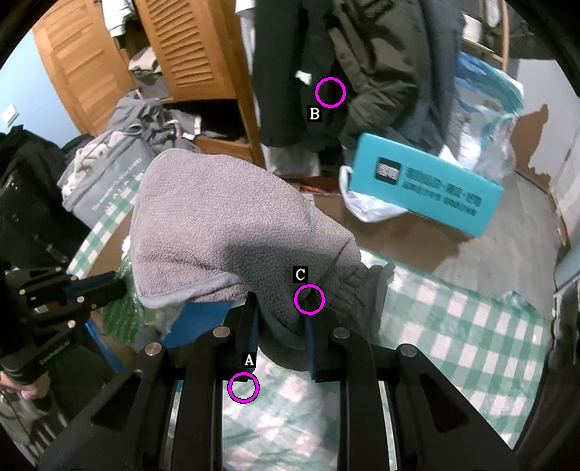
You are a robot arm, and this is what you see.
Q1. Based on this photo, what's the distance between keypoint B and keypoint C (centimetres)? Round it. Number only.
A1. 49

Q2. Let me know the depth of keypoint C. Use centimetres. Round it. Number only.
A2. 11

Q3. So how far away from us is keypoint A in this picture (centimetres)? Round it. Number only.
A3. 25

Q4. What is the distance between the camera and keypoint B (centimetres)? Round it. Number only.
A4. 42

